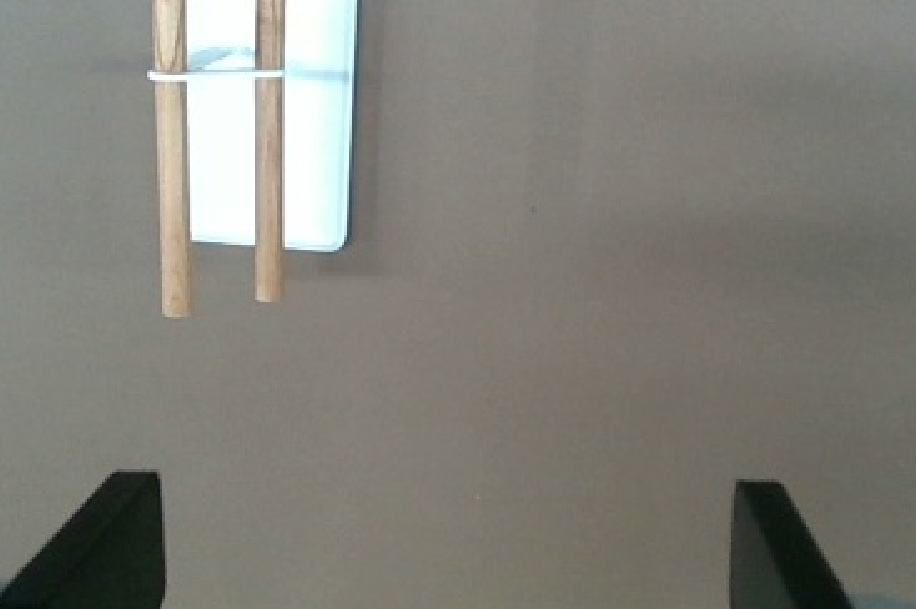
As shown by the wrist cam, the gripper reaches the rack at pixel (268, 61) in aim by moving up.
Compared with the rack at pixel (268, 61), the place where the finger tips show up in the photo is lower.
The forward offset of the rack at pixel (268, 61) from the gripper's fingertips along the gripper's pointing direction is 32.1 centimeters.
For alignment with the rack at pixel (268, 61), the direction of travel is left.
